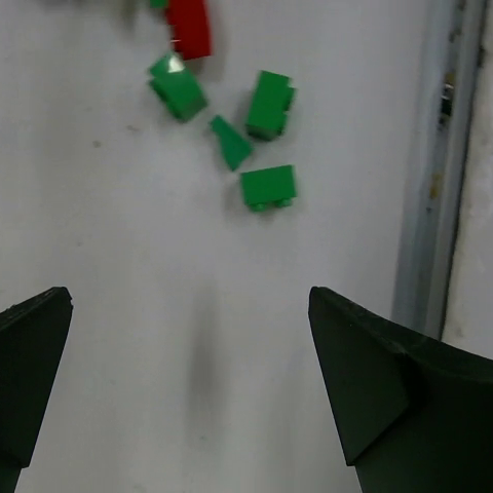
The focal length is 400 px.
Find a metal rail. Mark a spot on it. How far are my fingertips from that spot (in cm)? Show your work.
Where the fingertips would meet: pixel (186, 296), depth ≈ 14.9 cm
Metal rail: pixel (430, 205), depth ≈ 25.1 cm
Ahead = object depth - fingertip depth = 25.1 - 14.9 = 10.2 cm
Right of the fingertips ≈ 15.0 cm
Down from the fingertips ≈ -4.5 cm
Straight-line distance = √(ahead² + right² + down²) = √(10.2² + 15.0² + (-4.5)²) = 18.7 cm
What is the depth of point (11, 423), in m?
0.107
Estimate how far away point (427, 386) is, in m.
0.072
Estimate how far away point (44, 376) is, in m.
0.128
